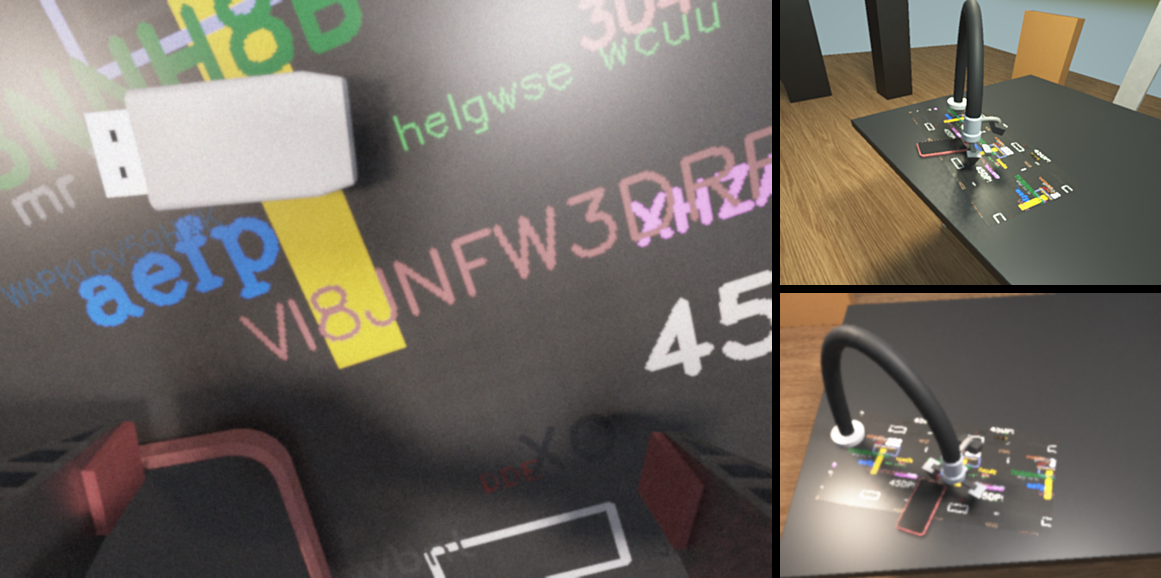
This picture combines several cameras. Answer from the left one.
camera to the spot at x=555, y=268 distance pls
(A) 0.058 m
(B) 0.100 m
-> B
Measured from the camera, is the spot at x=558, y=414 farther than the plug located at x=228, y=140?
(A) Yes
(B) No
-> A
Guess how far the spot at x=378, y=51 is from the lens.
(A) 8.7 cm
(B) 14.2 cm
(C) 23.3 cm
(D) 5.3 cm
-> A
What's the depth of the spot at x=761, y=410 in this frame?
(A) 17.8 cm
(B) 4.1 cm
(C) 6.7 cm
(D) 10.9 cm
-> D
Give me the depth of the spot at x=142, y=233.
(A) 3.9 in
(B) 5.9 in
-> A
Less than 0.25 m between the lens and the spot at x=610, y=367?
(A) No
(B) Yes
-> B
